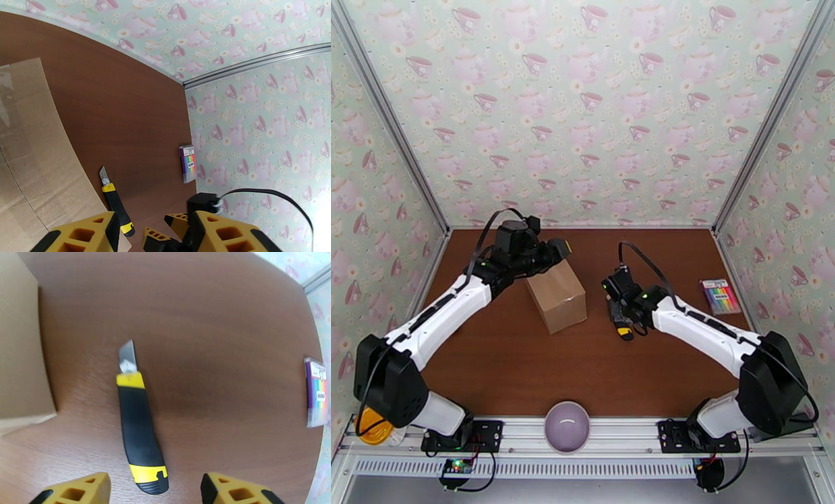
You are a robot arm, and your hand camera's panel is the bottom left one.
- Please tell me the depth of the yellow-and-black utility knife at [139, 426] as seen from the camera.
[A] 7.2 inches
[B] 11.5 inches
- [A]
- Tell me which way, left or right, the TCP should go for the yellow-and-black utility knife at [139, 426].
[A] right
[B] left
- [B]
